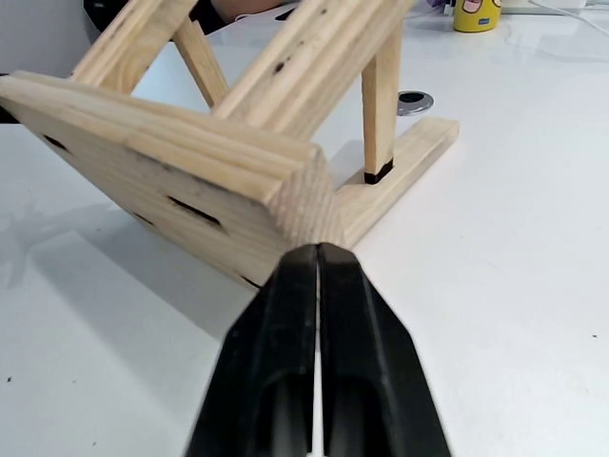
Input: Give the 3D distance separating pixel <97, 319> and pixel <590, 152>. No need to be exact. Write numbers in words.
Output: Forty-three centimetres.
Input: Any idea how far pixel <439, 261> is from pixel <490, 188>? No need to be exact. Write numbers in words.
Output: Nine centimetres.
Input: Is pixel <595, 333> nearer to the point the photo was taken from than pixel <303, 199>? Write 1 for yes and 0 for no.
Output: 0
